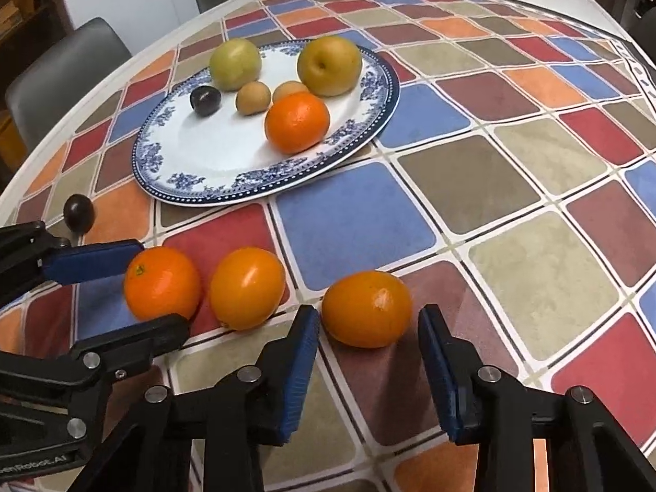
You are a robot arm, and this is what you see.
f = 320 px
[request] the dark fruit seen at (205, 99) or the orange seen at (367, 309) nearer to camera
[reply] orange
